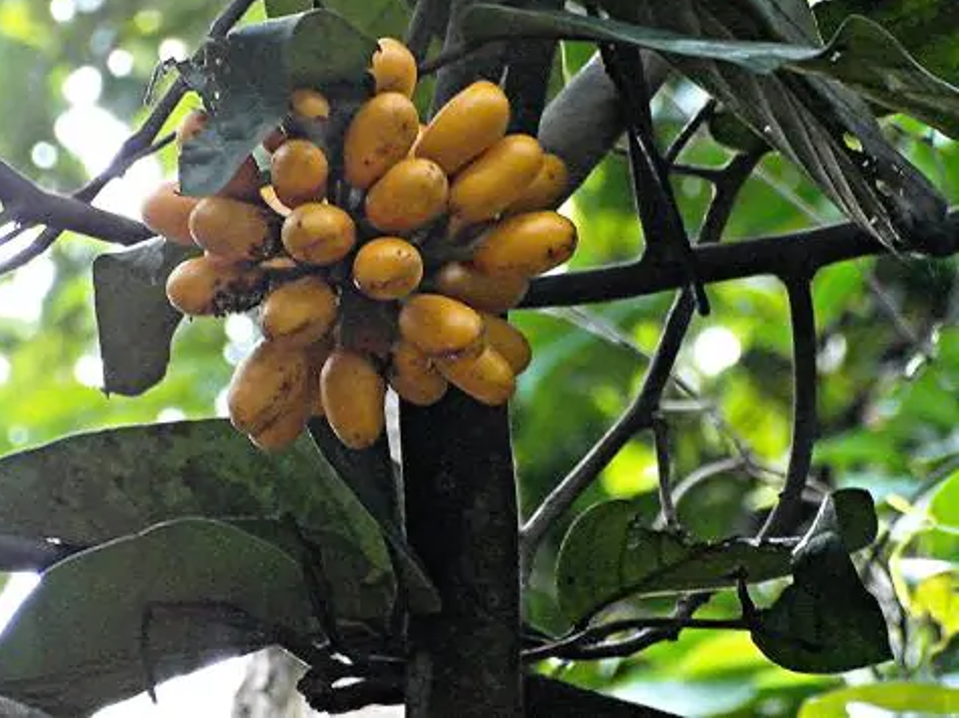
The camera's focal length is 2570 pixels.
How long is the elongated yellow fruit @ [527, 245] in reality? Round it.
Answer:
about 3 centimetres
For a 3 centimetres opening, is the elongated yellow fruit @ [527, 245] narrow enough? True or false?
Answer:
true
I'm wondering whether the cluster of yellow fruit @ [371, 253] is less wide than 5 centimetres. True or false?
Answer:
false
For the yellow fruit @ [353, 397], is its width over 3 centimetres? True or false?
Answer:
false
